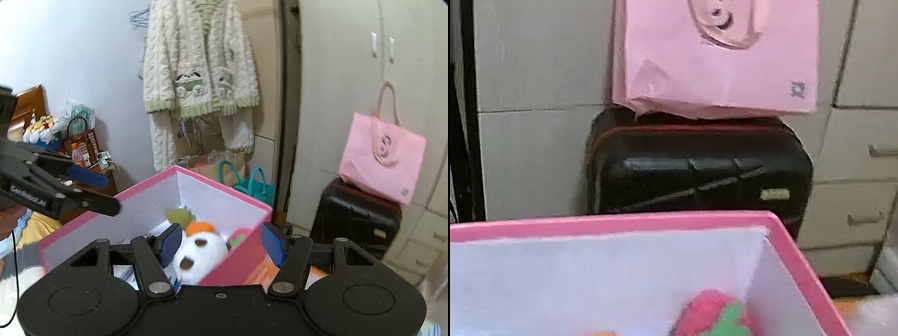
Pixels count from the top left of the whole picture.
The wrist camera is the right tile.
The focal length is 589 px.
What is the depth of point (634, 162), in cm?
87.7
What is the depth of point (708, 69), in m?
0.868
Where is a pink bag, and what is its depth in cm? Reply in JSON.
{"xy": [716, 28], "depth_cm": 85.6}
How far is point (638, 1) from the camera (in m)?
0.828
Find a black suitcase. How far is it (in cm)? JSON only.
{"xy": [697, 170], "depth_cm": 88.5}
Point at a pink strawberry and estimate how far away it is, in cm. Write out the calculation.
Pixel: (716, 315)
Edges: (678, 314), (752, 323)
Size in the image = √((752 − 678)² + (323 − 314)²) = 75 px
True size ≈ 4.7 cm
Depth = focal length × true size ÷ size in the image = 589 × 4.7 ÷ 75 = 36.9 cm
